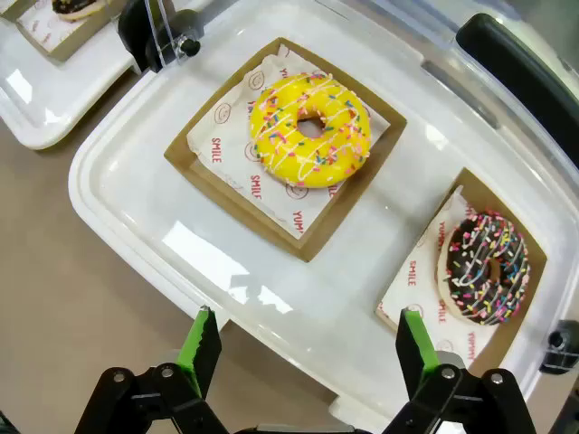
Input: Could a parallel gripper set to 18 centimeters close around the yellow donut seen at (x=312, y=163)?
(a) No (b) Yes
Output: (b)
